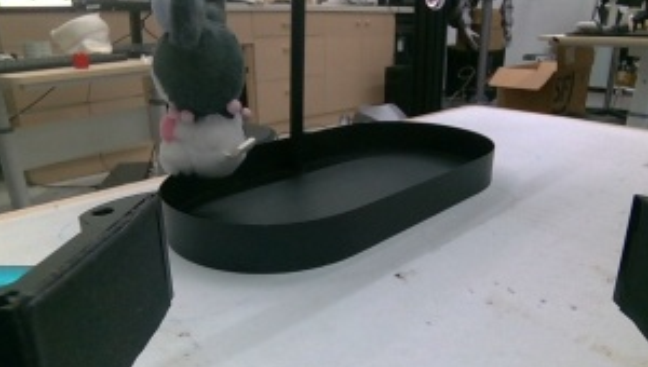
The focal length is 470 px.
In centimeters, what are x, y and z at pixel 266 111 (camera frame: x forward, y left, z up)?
(300.4, 36.0, 45.9)

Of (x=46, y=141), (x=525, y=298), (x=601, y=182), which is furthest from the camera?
(x=46, y=141)

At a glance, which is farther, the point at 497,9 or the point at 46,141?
the point at 497,9

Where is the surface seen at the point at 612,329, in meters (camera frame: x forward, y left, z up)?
(0.208, -0.133, -0.067)

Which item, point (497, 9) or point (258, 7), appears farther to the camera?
point (497, 9)

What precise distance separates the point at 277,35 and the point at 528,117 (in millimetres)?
2484

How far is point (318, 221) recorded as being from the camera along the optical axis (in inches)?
10.22

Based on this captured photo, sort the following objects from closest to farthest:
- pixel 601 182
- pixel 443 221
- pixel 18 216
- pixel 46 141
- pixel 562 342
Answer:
pixel 562 342 < pixel 443 221 < pixel 18 216 < pixel 601 182 < pixel 46 141

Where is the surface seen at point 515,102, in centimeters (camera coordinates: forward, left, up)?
(215.8, -89.7, 38.0)

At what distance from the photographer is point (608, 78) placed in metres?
3.201

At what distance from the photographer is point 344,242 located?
0.892 feet

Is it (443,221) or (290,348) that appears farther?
(443,221)

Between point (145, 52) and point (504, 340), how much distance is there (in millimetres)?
1767

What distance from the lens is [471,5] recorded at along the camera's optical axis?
322.8 cm

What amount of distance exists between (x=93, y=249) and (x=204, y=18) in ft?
0.816

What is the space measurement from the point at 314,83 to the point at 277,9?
52.8 cm

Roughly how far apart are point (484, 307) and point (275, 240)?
113 mm

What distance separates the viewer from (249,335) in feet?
0.692

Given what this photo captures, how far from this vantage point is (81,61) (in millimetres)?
1364

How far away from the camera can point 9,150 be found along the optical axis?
1.576 m

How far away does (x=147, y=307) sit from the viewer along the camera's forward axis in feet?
0.282

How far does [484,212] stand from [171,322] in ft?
0.742

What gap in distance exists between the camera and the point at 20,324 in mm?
56
